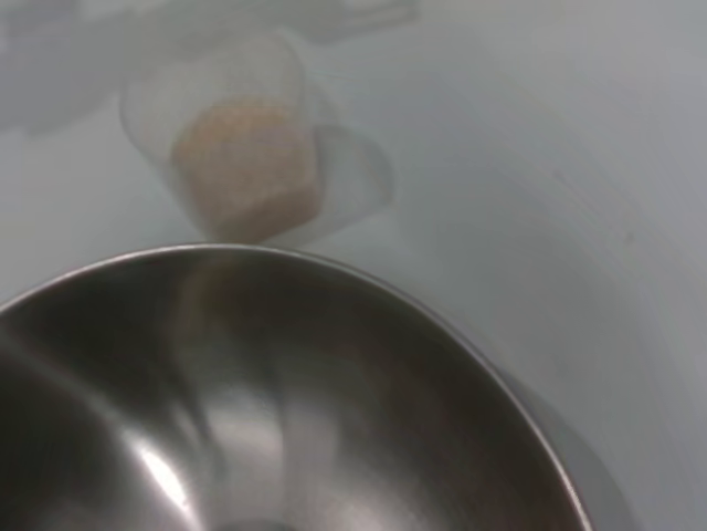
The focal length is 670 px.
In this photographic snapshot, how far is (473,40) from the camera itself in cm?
36.8

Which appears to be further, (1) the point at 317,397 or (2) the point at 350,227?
(2) the point at 350,227

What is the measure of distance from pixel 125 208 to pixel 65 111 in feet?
0.27

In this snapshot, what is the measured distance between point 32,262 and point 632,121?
30.0 centimetres

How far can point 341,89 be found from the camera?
0.36 metres

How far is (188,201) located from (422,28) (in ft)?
0.59

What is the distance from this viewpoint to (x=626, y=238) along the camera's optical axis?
0.30 m

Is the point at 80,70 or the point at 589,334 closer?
the point at 589,334

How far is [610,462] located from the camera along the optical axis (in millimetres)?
253

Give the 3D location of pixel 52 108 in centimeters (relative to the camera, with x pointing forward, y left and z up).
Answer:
(37.5, 17.1, 8.8)

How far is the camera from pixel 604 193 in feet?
1.02

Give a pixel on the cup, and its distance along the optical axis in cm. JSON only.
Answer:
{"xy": [244, 145], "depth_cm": 26.6}

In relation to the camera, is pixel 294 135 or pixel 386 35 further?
pixel 386 35

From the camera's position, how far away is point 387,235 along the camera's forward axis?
0.31 m

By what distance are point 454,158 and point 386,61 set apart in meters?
0.08

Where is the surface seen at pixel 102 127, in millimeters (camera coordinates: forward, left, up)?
(364, 140, 75)

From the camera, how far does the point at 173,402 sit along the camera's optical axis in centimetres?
25.4

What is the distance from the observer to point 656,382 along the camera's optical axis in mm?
266
